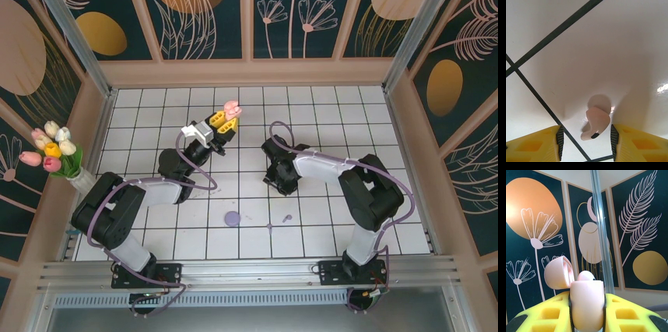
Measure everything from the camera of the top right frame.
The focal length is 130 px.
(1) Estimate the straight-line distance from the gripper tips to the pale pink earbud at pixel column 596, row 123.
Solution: 0.4 in
